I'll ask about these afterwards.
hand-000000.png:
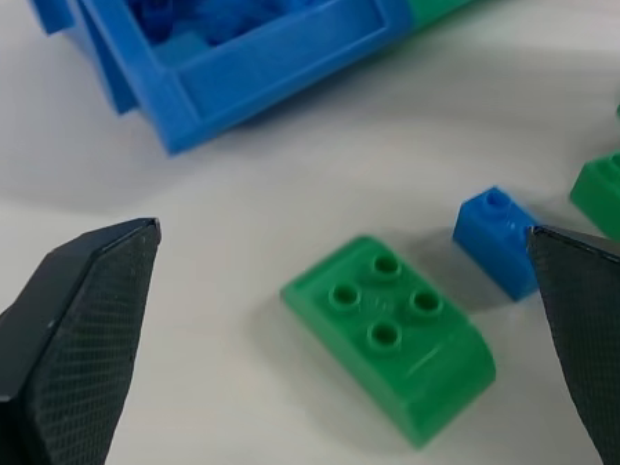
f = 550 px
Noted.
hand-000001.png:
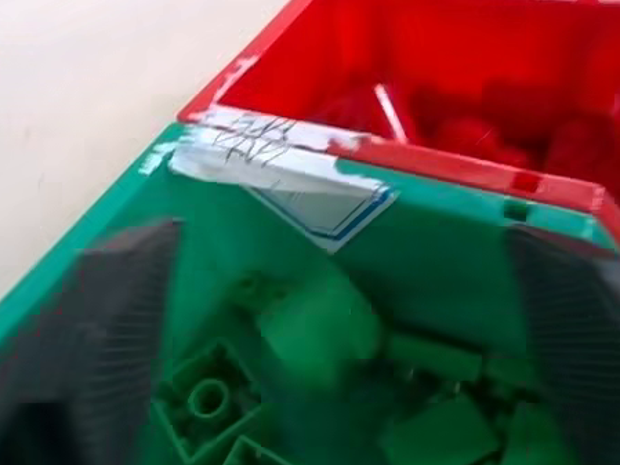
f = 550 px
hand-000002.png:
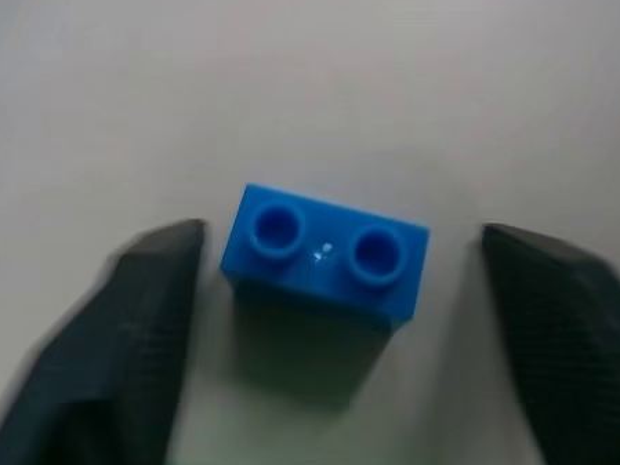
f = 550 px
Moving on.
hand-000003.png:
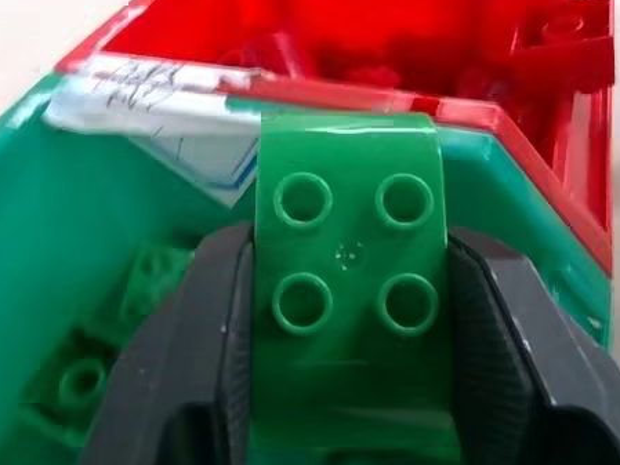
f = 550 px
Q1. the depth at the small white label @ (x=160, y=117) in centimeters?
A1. 14.6

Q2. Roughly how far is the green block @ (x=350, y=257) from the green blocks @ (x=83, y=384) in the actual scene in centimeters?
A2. 10.4

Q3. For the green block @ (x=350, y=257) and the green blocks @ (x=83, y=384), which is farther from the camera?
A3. green blocks

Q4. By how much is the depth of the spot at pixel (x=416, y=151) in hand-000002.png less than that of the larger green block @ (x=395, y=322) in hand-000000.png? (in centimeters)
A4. 4.4

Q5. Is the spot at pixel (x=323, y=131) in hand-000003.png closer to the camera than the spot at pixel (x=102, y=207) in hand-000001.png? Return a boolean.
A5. true

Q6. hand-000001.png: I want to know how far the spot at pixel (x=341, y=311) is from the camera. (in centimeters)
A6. 17.7

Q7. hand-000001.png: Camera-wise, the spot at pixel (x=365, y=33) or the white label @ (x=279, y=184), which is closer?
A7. white label @ (x=279, y=184)

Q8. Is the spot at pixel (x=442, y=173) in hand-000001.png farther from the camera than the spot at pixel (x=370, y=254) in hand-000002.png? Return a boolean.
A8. true

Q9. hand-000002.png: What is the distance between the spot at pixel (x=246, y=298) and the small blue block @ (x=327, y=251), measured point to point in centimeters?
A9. 2.2

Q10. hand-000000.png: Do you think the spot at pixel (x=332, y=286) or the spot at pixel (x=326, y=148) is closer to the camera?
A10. spot at pixel (x=332, y=286)

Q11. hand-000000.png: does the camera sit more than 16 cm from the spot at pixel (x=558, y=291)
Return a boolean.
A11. false

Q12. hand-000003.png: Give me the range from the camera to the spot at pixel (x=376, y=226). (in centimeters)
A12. 8.4

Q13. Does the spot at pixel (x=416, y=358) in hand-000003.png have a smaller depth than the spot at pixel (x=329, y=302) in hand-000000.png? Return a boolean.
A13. true

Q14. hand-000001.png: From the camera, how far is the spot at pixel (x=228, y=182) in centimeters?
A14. 17.7

